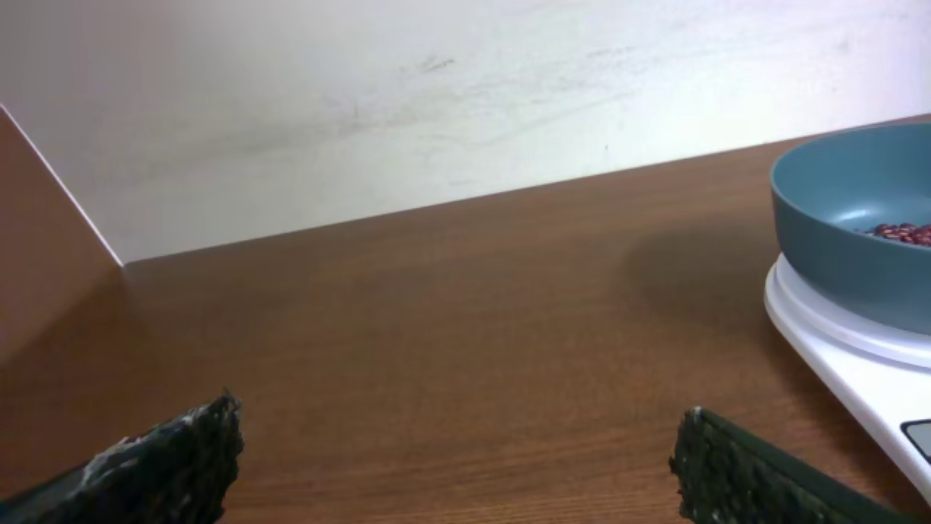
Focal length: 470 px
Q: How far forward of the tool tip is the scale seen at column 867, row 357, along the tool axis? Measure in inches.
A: 5.5 inches.
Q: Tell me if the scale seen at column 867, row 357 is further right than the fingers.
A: Yes.
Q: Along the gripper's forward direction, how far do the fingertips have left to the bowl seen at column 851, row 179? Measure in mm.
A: 252 millimetres.
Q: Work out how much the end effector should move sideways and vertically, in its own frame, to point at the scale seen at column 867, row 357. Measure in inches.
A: Right 8.8 inches and down 3.5 inches.
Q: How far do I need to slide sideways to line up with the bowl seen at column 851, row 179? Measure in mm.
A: Right 272 millimetres.
